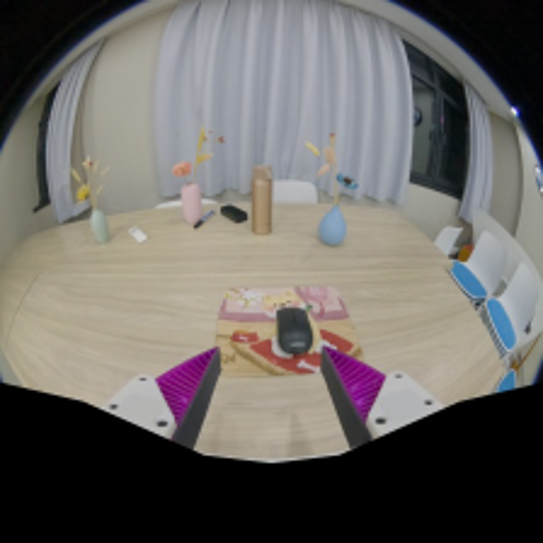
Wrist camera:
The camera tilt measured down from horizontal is 38 degrees.
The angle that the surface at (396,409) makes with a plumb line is 55 degrees.
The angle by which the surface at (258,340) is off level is 0 degrees.
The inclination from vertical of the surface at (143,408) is 56 degrees.
